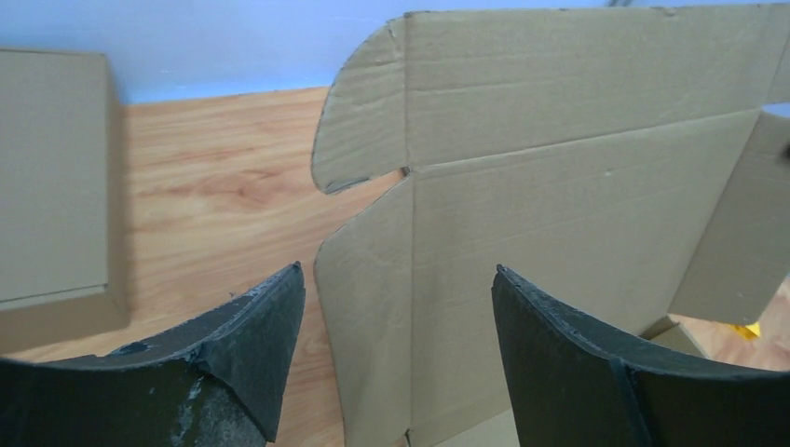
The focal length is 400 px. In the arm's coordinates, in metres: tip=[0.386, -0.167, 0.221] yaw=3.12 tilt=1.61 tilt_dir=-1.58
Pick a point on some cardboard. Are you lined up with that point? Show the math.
Cardboard: pixel (579, 134)
Where the gripper would land if lowered vertically: (372, 330)
Error right in the image: about 0.082 m
Error up in the image: about 0.076 m
Image right, in the arm's axes = (cos(yaw), sin(yaw)) = (cos(3.12), sin(3.12)) = (-1.000, 0.022)
Image up, in the arm's axes = (-sin(yaw), cos(yaw)) = (-0.022, -1.000)
Move = error right * image right + error up * image up = 0.082 * (-1.000, 0.022) + 0.076 * (-0.022, -1.000) = (-0.084, -0.074) m
Goal = tip + move = (0.386, -0.167) + (-0.084, -0.074) = (0.302, -0.241) m
Length of the move = sqrt((-0.084)^2 + (-0.074)^2) = 0.112 m
Lined up (within 0.02 m)? 0.112 >= 0.02, so no
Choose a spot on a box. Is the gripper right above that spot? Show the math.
Box: pixel (61, 114)
Where the gripper would land if lowered vertically: (372, 330)
Error right in the image: about -0.251 m
Error up in the image: about 0.196 m
Image right, in the arm's axes = (cos(yaw), sin(yaw)) = (cos(3.12), sin(3.12)) = (-1.000, 0.022)
Image up, in the arm's axes = (-sin(yaw), cos(yaw)) = (-0.022, -1.000)
Move = error right * image right + error up * image up = -0.251 * (-1.000, 0.022) + 0.196 * (-0.022, -1.000) = (0.247, -0.202) m
Goal = tip + move = (0.386, -0.167) + (0.247, -0.202) = (0.633, -0.369) m
Length of the move = sqrt(0.247^2 + (-0.202)^2) = 0.319 m
Lined up (within 0.02 m)? 0.319 >= 0.02, so no
